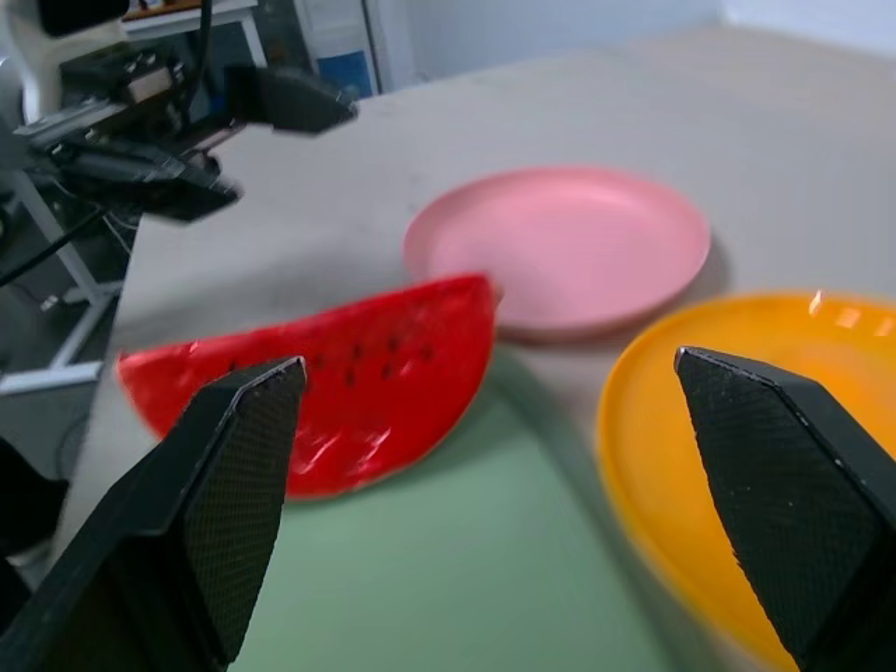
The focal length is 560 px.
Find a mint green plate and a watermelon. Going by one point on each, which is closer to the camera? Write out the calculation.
Mint green plate: pixel (518, 563), depth ≈ 20.9 cm
Watermelon: pixel (396, 363), depth ≈ 23.4 cm
Compare the depths: 20.9 < 23.4
Closer: mint green plate
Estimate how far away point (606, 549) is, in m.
0.21
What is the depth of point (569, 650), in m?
0.18
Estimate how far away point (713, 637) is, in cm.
18.0
